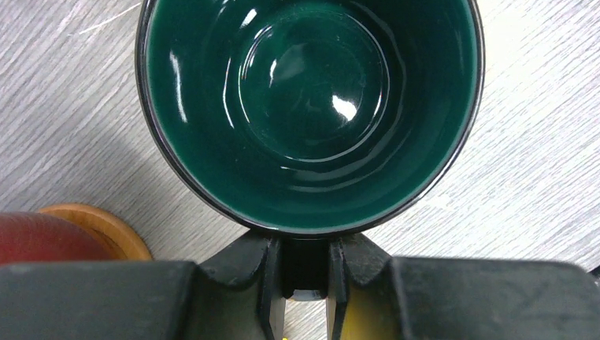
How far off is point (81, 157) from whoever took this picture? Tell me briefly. Estimated at 0.198 m.
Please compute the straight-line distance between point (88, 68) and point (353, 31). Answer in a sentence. That's roughly 0.145 m.
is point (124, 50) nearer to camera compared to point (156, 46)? no
